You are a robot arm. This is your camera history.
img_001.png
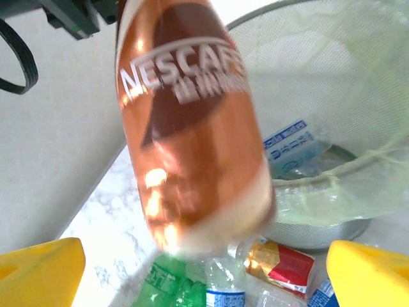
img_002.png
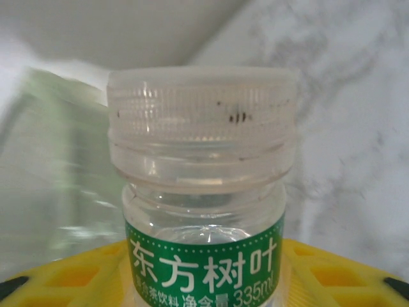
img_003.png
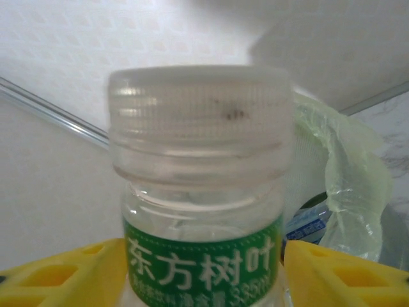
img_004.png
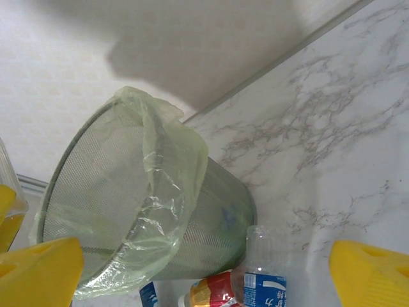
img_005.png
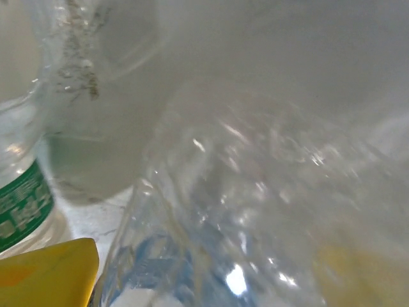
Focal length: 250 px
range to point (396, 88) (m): 0.075
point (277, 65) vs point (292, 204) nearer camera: point (277, 65)
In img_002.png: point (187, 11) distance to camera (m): 0.490
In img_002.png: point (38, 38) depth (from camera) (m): 0.429
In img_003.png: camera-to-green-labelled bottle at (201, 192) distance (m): 0.089
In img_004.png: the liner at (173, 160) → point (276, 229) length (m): 0.278
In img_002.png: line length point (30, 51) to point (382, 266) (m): 0.618
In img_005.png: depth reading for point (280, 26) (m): 0.071
